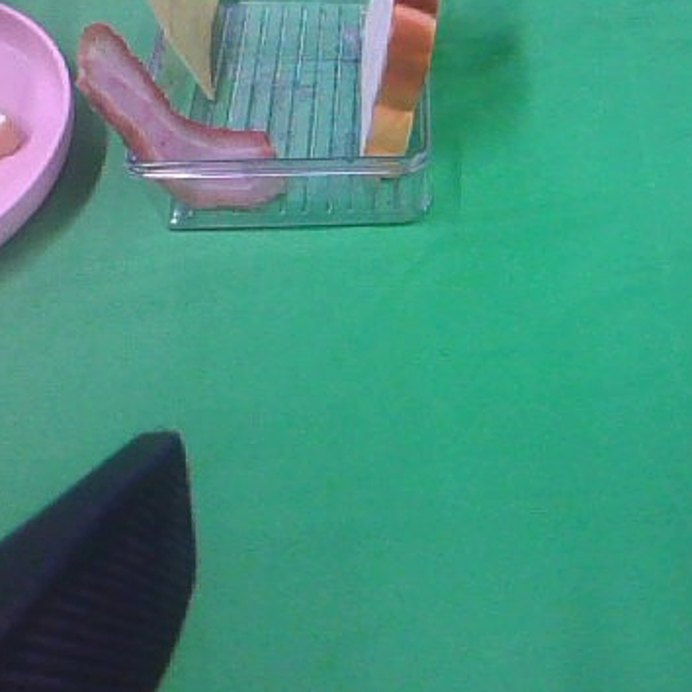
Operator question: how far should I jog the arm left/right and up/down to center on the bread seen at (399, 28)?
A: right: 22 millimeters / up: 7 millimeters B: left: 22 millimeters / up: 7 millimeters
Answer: B: left: 22 millimeters / up: 7 millimeters
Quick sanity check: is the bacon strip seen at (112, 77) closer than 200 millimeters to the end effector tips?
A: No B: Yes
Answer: A: No
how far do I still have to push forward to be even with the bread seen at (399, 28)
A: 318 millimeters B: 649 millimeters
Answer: A: 318 millimeters
